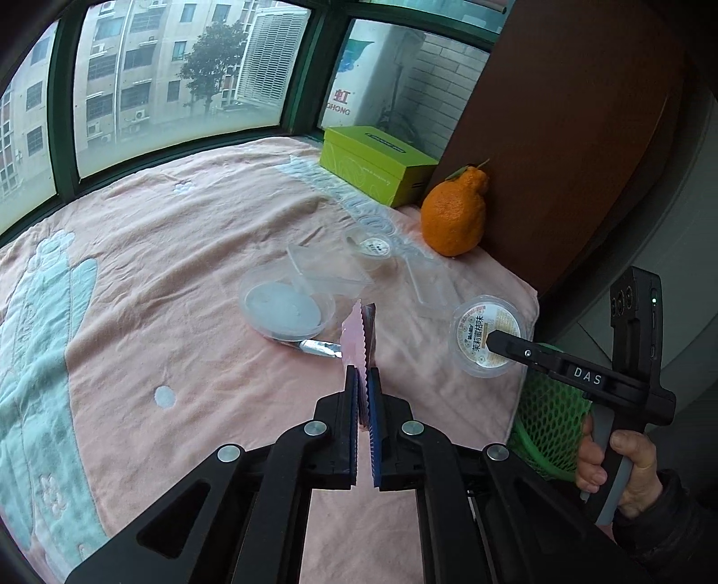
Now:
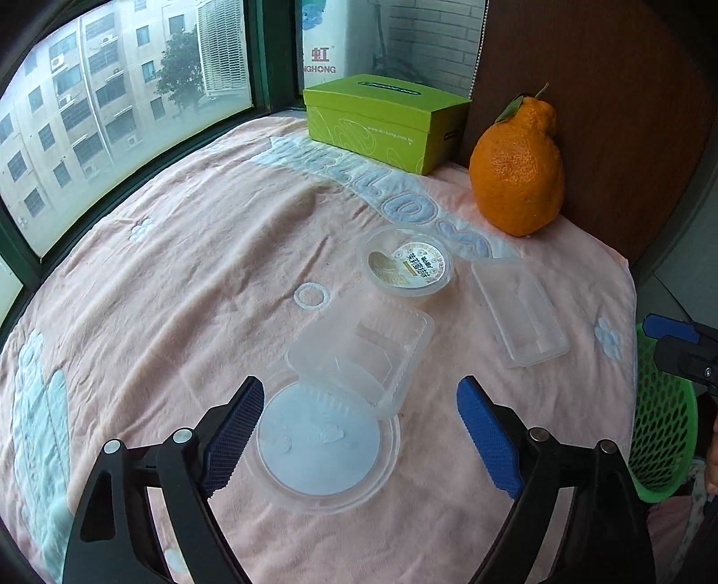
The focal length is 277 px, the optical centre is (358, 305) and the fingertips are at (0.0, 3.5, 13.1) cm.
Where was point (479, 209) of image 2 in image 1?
[422, 235]
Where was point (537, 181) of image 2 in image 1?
[461, 219]
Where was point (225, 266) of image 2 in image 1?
[255, 224]
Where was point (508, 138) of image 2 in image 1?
[449, 191]
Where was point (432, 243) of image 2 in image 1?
[385, 240]
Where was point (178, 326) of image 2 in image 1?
[218, 247]
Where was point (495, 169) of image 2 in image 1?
[436, 208]
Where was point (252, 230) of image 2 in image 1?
[275, 210]
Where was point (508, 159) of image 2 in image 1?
[446, 203]
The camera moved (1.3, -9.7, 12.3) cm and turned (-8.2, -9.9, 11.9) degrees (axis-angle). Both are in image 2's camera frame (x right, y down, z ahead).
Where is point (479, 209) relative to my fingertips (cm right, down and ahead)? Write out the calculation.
In image 1: (422, 235)
Lens distortion: too large to triangulate
Depth ≈ 26.2 cm
Right of the camera ≈ 12.9 cm
Down from the camera ≈ -10.2 cm
Offset = (right, down, depth) − fingertips = (12.9, -10.2, 26.2) − (0.0, 3.5, 13.1) = (12.9, -13.7, 13.1) cm
Between the fingers? no
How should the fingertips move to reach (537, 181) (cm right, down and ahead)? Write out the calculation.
In image 1: (461, 219)
Lens distortion: too large to triangulate
Depth ≈ 19.0 cm
Right of the camera ≈ 16.0 cm
Down from the camera ≈ -11.1 cm
Offset = (right, down, depth) − fingertips = (16.0, -11.1, 19.0) − (0.0, 3.5, 13.1) = (16.0, -14.6, 5.9) cm
Between the fingers? no
